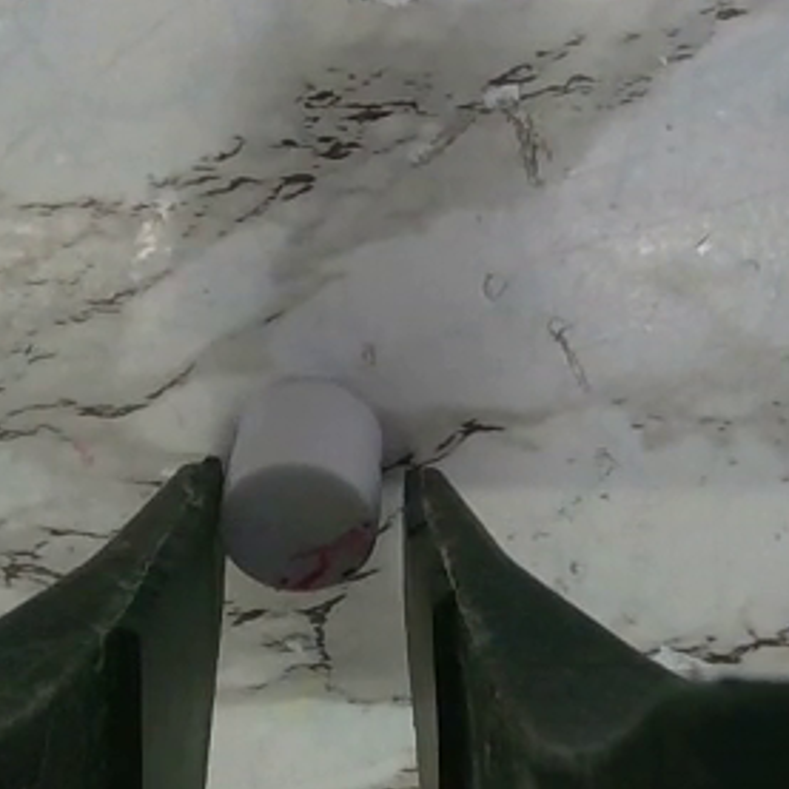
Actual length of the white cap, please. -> 0.027m
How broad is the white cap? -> 0.018m
